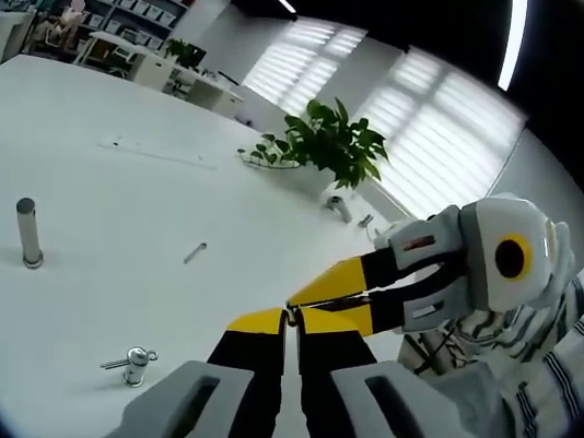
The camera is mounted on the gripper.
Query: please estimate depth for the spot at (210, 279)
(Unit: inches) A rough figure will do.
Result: around 10 inches
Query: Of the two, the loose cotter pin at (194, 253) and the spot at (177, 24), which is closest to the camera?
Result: the loose cotter pin at (194, 253)
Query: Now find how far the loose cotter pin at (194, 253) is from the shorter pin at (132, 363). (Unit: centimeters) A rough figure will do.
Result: around 20 centimeters
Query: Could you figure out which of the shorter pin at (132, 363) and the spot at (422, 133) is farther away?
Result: the spot at (422, 133)
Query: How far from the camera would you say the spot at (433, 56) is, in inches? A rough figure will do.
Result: around 73 inches
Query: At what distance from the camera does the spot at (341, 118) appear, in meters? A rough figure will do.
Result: around 0.77 meters
